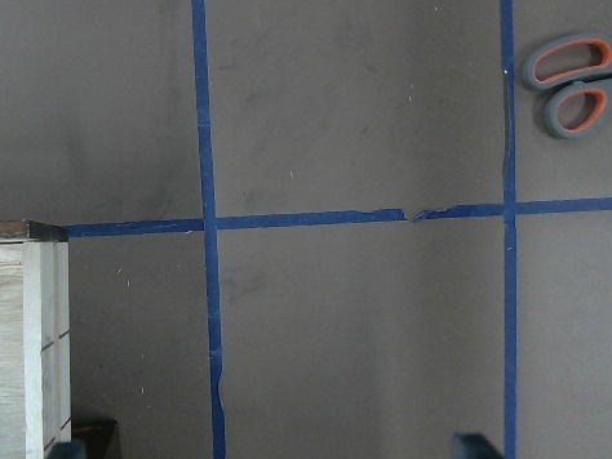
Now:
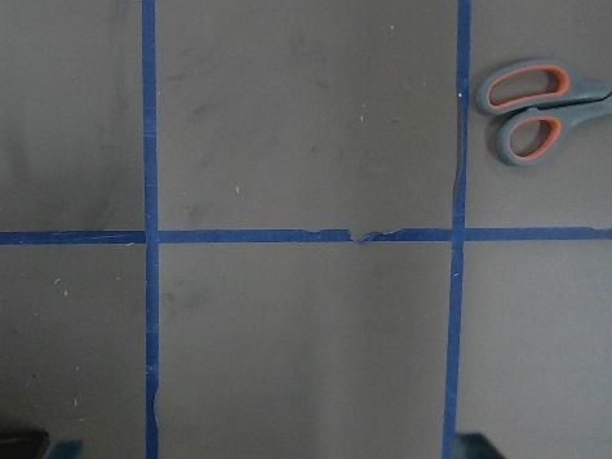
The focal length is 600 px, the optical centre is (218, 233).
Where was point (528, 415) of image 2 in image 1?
[586, 384]
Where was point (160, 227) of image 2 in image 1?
[218, 214]
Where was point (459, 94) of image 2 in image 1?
[504, 71]
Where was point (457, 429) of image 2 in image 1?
[517, 401]
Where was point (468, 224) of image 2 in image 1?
[519, 198]
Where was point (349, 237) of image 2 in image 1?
[403, 216]
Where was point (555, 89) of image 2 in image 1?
[599, 62]
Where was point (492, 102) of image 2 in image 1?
[538, 77]
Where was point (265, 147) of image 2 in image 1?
[317, 131]
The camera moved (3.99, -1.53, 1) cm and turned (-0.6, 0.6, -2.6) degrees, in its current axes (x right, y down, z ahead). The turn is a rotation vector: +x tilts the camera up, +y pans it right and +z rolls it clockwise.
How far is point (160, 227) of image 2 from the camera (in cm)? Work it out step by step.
In image 1: (218, 214)
Lens distortion: small
Without the rotation = (218, 214) rotated by (0.6, -0.6, 2.6) degrees = (213, 208)
Disparity in x = 213 - 160 = 53 px
Pixels from centre = 213 - 218 = -5 px
Depth = (focal length * move right - pixels from centre * move ahead) / disparity = (600 * 3.99 - (-5) * 1) / 53 = (2394 - (-5)) / 53 = 2399 / 53 = 45.3 cm
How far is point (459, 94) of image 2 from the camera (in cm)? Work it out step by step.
In image 1: (504, 71)
Lens distortion: small
Without the rotation = (504, 71) rotated by (0.6, -0.6, 2.6) degrees = (504, 78)
Disparity in x = 504 - 459 = 45 px
Pixels from centre = 504 - 218 = 286 px
Depth = (focal length * move right - pixels from centre * move ahead) / disparity = (600 * 3.99 - 286 * 1) / 45 = (2394 - 286) / 45 = 2108 / 45 = 46.8 cm
